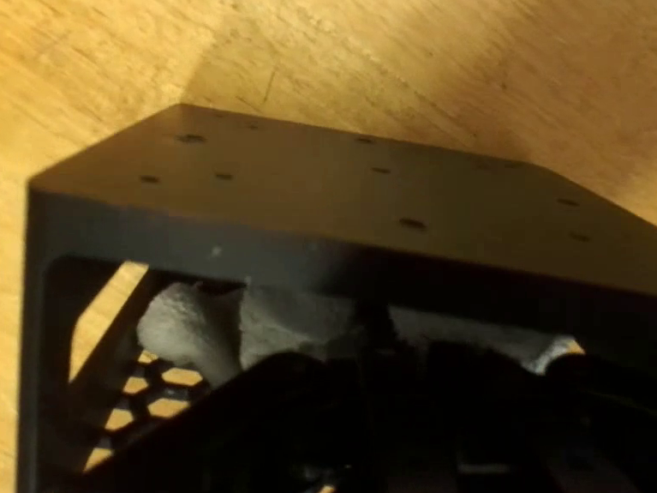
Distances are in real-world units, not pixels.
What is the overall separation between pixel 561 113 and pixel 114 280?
17.9 cm

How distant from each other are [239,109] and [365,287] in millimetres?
135

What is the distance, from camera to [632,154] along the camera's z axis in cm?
23.6

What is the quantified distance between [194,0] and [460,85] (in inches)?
3.85

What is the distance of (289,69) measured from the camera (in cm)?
22.2

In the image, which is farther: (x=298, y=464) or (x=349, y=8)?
(x=349, y=8)

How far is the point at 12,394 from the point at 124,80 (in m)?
0.142

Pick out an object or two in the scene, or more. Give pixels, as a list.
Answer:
- pale towel (188, 327)

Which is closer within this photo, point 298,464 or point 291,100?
point 298,464

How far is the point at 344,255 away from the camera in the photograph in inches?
4.21

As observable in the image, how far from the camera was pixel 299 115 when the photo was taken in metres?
0.227

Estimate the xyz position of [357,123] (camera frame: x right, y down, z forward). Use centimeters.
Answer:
(1.0, -4.5, 22.9)

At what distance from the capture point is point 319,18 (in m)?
0.217

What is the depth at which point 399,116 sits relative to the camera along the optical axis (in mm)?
228

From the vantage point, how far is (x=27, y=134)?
0.225 meters

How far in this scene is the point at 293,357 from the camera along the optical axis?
0.122 metres

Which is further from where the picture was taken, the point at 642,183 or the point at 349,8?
the point at 642,183

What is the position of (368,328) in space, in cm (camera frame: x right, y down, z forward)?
(0.9, 1.9, 14.6)
